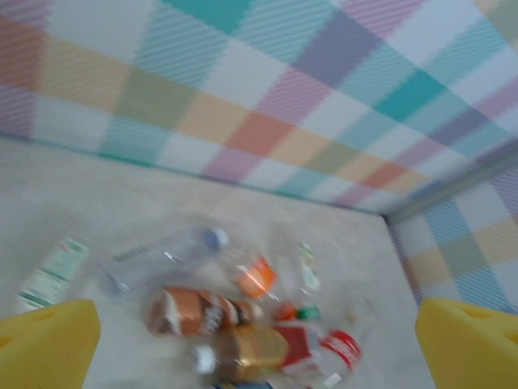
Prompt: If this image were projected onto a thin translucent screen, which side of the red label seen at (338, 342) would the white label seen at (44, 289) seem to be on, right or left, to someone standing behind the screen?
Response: right

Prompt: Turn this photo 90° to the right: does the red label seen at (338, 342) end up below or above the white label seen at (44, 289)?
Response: below

